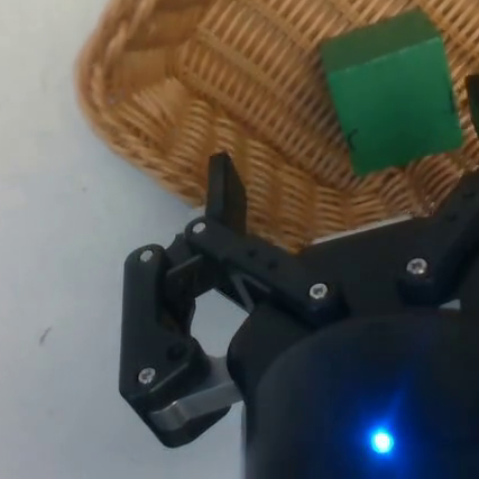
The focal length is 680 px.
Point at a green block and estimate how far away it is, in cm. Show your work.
Location: (385, 68)
Opposite edges: (374, 25), (413, 159)
Size in pixels = √((413 - 374)² + (159 - 25)²) = 140 px
Real size ≈ 6.3 cm
Distance = focal length · real size / size in pixels = 680 · 6.3 / 140 = 30.6 cm
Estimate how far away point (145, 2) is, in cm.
27.4
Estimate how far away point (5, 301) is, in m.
0.432
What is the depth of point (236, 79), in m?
0.340
